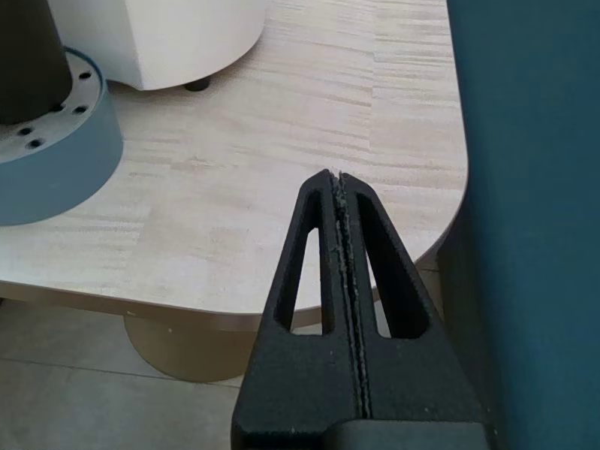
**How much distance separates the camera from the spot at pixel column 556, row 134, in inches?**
25.3 inches

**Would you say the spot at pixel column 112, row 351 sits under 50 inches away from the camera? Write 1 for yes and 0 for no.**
1

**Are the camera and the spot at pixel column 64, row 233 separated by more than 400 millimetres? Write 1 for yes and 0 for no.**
0

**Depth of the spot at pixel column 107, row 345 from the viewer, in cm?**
99.3 centimetres

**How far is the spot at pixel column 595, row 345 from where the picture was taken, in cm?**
46.3 centimetres

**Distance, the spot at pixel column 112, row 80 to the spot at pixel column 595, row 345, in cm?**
48.2 centimetres

